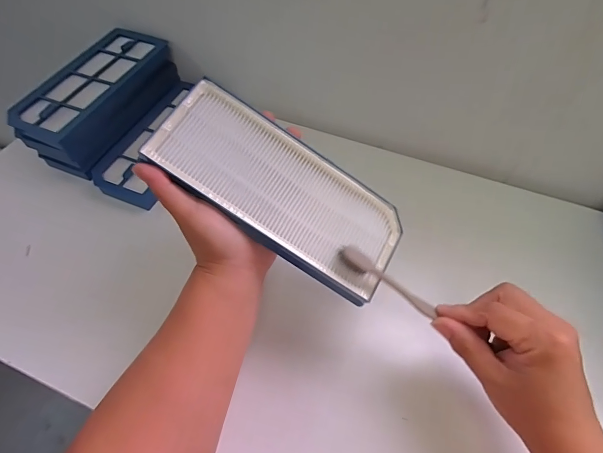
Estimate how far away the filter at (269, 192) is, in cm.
28.6
